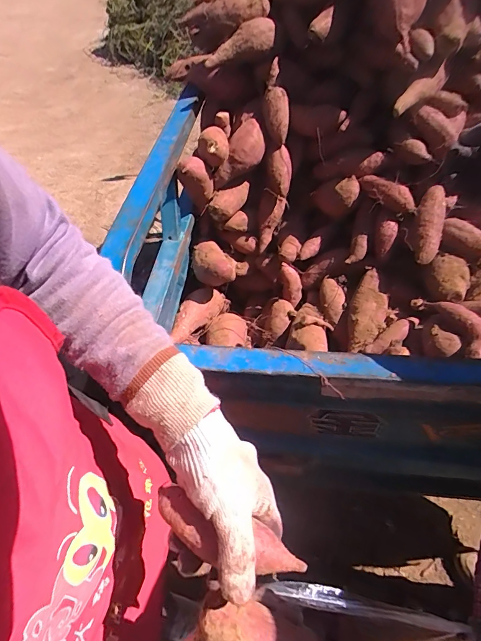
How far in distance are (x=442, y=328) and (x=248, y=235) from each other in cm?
38.3

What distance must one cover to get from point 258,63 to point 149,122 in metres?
2.148

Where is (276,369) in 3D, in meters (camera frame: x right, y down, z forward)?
(0.047, 0.063, 0.486)

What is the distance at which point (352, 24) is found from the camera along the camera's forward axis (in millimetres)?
550

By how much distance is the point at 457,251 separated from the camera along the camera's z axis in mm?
624

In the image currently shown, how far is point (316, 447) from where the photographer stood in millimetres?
662

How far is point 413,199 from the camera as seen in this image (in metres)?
0.618

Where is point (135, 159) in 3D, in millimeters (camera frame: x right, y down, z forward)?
(-634, -967, 2284)

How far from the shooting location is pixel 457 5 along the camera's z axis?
1.848 ft

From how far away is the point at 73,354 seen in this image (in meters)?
0.321

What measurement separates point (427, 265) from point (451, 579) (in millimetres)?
840

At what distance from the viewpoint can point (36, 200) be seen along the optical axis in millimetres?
285

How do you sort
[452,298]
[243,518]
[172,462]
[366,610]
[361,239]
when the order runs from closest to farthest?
[243,518]
[172,462]
[366,610]
[452,298]
[361,239]

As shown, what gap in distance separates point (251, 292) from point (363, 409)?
37.1cm

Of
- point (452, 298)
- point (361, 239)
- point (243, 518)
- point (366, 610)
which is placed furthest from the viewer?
point (361, 239)

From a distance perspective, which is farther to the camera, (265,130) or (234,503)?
(265,130)

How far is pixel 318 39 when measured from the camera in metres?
0.612

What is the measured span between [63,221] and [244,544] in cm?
28.7

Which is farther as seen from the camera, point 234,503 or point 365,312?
point 365,312

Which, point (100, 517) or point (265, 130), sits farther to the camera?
point (265, 130)

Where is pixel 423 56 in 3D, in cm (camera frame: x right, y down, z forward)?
(27.1, -39.1, 56.2)

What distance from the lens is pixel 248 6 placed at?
0.630 metres

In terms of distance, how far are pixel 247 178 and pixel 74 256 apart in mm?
491
